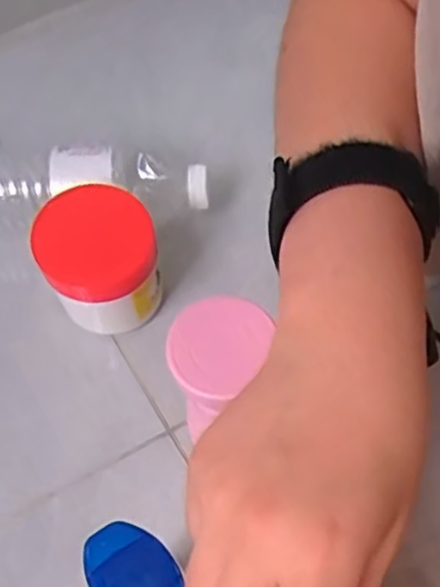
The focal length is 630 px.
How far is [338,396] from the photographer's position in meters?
0.194

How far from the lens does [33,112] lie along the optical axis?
2.050 ft

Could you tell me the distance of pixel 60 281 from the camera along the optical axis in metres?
0.438

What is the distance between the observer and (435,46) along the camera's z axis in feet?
0.787

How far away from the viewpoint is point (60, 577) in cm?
38.9

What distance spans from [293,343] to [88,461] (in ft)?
0.891

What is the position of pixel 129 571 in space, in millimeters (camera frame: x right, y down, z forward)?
(-39, 117, 250)

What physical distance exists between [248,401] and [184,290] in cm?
31.6

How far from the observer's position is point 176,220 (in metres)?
0.537

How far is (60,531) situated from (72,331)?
167 millimetres

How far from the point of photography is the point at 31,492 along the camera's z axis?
0.428m

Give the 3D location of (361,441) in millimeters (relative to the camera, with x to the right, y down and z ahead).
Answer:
(43, 44, 183)

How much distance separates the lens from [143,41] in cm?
67.2

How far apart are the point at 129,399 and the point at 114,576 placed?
22.8cm

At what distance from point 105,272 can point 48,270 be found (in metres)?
0.037

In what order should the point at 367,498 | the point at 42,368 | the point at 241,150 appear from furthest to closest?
1. the point at 241,150
2. the point at 42,368
3. the point at 367,498

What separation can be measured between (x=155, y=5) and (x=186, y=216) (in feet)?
0.775

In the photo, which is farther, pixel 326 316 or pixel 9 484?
pixel 9 484

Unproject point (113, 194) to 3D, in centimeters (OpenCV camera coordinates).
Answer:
(-7.1, -6.0, 47.3)

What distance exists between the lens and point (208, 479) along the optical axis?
0.630 feet

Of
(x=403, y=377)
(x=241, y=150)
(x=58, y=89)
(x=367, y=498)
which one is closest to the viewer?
(x=367, y=498)

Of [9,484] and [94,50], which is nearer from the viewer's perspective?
[9,484]
